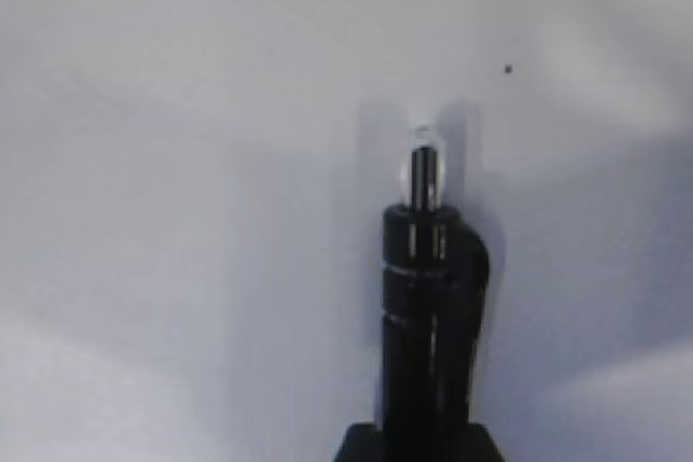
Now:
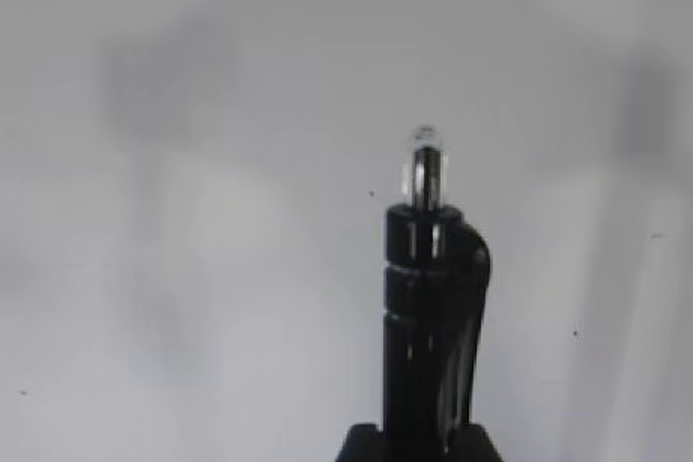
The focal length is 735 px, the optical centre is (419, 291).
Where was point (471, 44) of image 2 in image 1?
out of view
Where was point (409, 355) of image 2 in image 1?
moved
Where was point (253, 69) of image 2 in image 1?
out of view
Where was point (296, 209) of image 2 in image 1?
out of view
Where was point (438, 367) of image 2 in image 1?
moved
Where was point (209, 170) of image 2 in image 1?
out of view
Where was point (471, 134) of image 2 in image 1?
out of view
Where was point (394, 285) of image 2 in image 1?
moved
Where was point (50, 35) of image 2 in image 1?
out of view
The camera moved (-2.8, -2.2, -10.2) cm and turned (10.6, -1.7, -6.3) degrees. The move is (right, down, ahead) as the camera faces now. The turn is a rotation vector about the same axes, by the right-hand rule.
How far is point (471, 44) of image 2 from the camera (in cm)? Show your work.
Match in image 1: out of view, so can't triangulate
Depth by eye ≈ 20.2 cm
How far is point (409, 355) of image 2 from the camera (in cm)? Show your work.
Match in image 1: it moved, so can't triangulate
Depth by eye ≈ 10.7 cm
